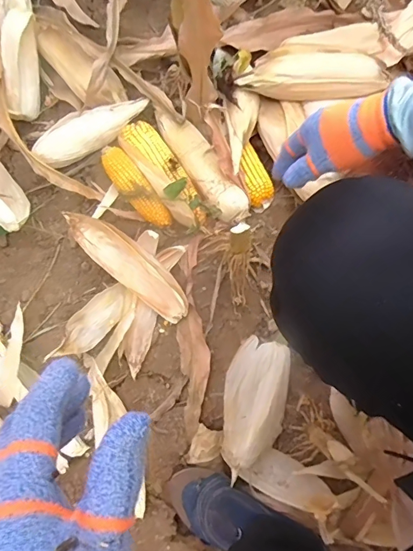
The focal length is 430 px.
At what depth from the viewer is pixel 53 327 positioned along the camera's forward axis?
2.261 feet

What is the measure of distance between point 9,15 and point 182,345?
568 millimetres

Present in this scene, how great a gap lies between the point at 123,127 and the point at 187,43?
178mm

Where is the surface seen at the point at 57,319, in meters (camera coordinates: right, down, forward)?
(-0.240, 0.071, 0.693)

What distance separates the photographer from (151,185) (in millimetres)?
680

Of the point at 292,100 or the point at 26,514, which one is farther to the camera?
the point at 292,100

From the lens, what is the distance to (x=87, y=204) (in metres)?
0.721

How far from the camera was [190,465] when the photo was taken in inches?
25.55

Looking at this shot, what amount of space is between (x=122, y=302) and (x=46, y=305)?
12.7cm

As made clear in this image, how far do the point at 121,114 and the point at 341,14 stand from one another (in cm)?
41.6

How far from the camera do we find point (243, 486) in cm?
63.3

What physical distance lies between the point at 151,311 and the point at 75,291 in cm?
13.5

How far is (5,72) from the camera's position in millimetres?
663

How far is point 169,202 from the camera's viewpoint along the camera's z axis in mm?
671

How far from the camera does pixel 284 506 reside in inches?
23.95

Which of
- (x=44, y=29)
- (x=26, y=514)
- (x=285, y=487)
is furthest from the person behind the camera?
(x=44, y=29)

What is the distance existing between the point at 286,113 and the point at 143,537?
675 mm

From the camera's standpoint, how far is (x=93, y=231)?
0.640m

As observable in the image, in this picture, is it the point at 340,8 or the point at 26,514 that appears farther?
the point at 340,8

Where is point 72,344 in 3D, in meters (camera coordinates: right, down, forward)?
(-0.194, 0.100, 0.623)

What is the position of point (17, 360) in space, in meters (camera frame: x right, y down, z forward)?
(-0.271, 0.122, 0.616)

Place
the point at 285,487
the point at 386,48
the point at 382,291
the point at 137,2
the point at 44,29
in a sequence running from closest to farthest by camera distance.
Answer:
the point at 382,291, the point at 386,48, the point at 285,487, the point at 44,29, the point at 137,2

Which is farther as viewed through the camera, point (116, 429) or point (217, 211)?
point (217, 211)
